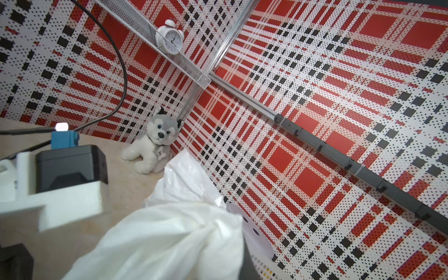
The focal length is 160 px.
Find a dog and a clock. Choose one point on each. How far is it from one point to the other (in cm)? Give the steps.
Dog: pixel (151, 147), depth ~ 57.6 cm
Clock: pixel (170, 45), depth ~ 54.3 cm
Gap across the image ~ 34.2 cm
Depth gap = 57.6 - 54.3 = 3.3 cm
Straight-line distance = sqrt(gap across the image**2 + depth gap**2) = sqrt(34.2**2 + 3.3**2) = 34.4 cm
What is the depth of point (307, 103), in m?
0.572
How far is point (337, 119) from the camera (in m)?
0.518
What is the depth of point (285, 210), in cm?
55.8
